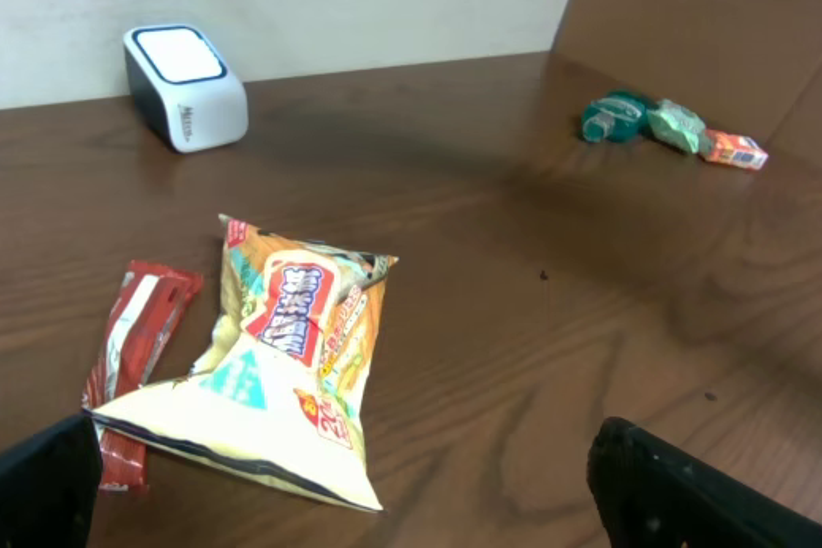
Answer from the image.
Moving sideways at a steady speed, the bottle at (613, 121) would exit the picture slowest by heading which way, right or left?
Left

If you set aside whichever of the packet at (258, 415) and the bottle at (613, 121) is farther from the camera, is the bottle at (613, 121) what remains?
No

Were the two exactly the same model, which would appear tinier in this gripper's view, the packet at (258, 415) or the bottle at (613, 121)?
The bottle

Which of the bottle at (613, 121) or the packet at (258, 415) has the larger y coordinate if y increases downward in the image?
The packet

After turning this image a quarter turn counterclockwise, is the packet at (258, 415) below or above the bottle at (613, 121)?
Below

